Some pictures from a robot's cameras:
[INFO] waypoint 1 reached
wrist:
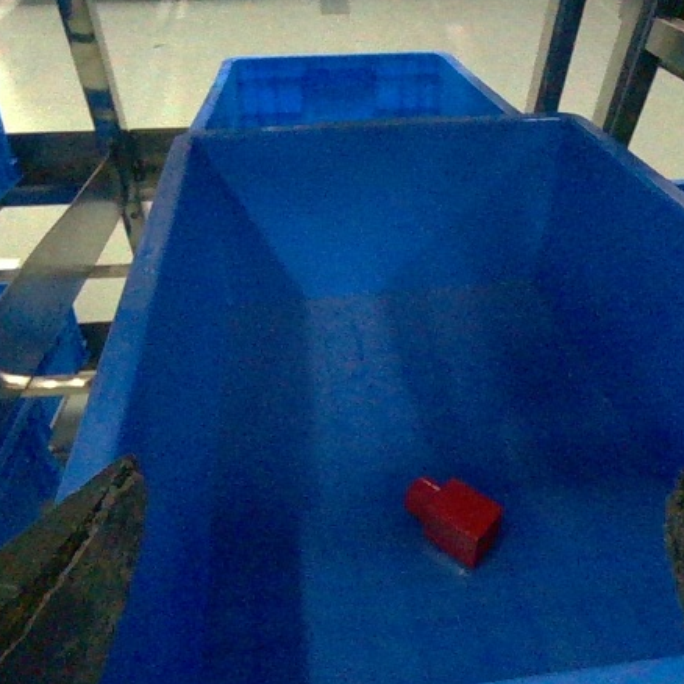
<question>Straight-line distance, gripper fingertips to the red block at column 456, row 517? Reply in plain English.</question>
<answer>The red block at column 456, row 517 lies roughly 293 millimeters from the fingertips.</answer>
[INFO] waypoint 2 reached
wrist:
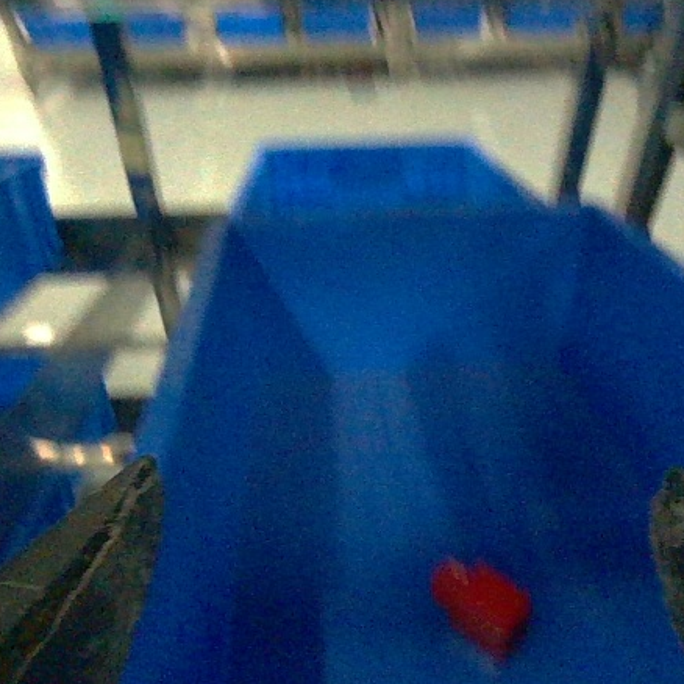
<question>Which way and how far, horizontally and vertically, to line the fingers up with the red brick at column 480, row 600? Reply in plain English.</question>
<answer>The gripper is lined up with the red brick at column 480, row 600 once it moves 69 millimeters right and 249 millimeters down.</answer>
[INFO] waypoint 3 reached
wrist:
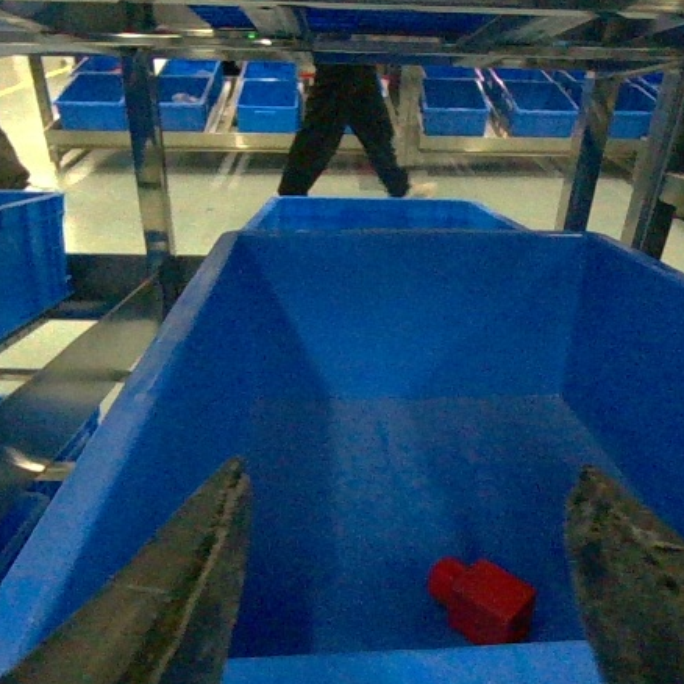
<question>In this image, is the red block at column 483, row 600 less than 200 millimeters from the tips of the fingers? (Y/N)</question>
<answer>N</answer>
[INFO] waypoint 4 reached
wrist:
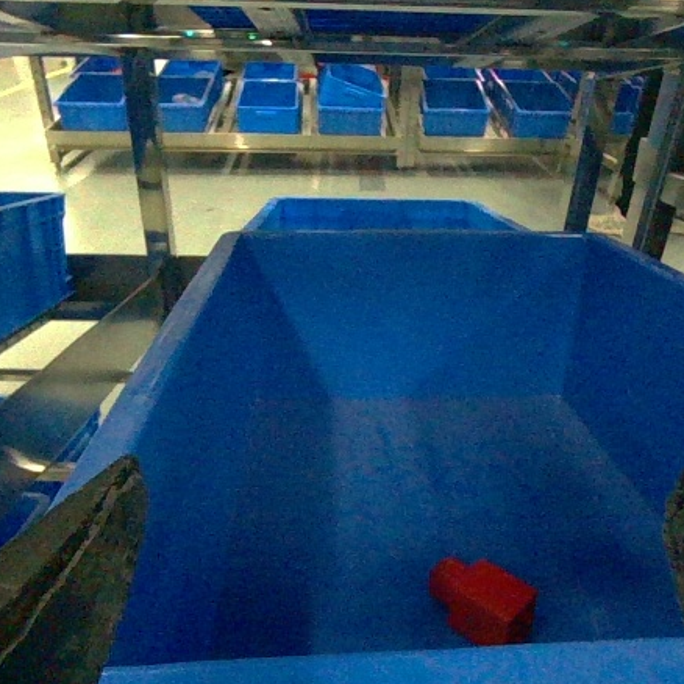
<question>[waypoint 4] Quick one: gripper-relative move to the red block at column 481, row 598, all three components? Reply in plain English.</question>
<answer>The arm brings its fingertips to the red block at column 481, row 598 by translating the gripper 64 millimeters right, 224 millimeters down and 149 millimeters forward.</answer>
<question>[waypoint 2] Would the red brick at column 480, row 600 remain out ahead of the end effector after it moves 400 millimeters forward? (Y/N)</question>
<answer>N</answer>
